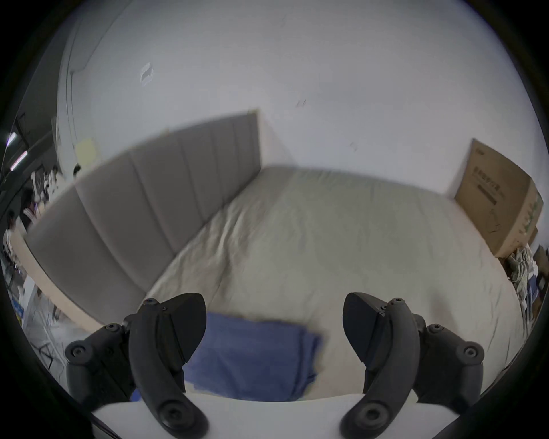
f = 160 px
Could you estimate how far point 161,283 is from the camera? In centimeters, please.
It's about 39.7 centimeters away.

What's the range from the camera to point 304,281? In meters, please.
0.411 meters, roughly.

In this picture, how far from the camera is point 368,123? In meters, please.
It's about 0.707 meters away.

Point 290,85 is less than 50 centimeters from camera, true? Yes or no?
No.

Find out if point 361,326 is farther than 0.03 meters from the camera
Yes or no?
Yes.

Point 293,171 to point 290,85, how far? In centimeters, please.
55.9 centimeters or so.

